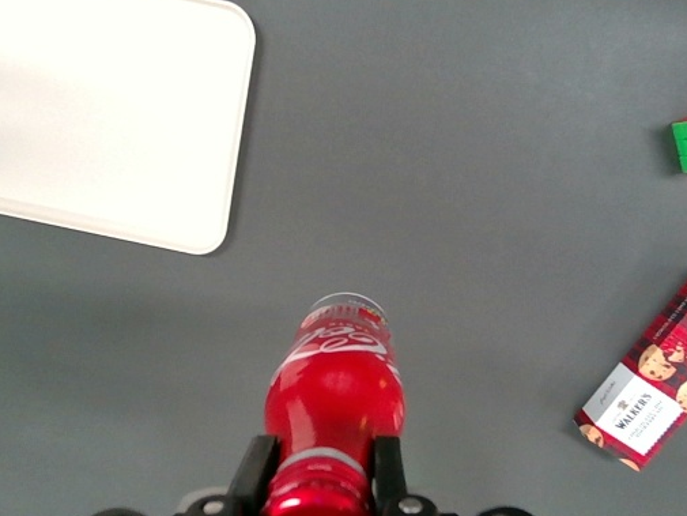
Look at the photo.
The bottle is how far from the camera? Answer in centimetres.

approximately 17.4 cm

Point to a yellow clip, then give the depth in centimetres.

not in view

